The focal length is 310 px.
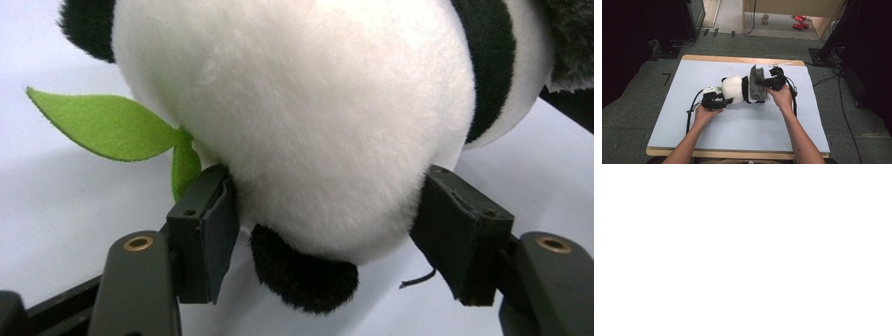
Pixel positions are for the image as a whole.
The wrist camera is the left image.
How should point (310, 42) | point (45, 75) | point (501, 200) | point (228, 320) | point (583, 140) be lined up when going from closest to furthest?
point (310, 42) → point (228, 320) → point (45, 75) → point (501, 200) → point (583, 140)

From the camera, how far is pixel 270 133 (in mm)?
95

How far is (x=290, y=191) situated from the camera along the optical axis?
10.1 centimetres

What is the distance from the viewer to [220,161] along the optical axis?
3.59 inches

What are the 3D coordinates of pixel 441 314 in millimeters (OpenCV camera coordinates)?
(72, 73, 151)

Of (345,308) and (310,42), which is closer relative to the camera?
(310,42)

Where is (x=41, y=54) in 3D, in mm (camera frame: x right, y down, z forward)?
(-143, -63, 168)

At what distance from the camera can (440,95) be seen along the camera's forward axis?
0.105 m

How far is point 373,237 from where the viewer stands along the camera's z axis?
4.16 inches

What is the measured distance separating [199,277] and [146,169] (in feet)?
0.309

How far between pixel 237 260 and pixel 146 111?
0.076 meters

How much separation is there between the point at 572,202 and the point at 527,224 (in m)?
0.085

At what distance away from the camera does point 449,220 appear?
7.6 cm

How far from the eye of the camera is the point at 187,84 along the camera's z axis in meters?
0.087

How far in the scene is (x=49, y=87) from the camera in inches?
6.15

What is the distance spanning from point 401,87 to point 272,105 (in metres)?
0.041

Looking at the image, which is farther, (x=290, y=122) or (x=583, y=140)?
(x=583, y=140)

